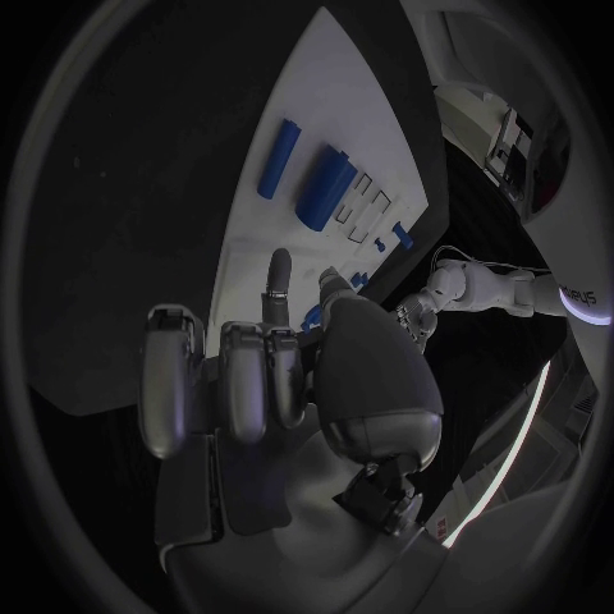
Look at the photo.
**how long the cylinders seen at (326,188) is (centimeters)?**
roughly 6.1 centimetres

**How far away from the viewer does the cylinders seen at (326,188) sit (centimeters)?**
roughly 13.2 centimetres

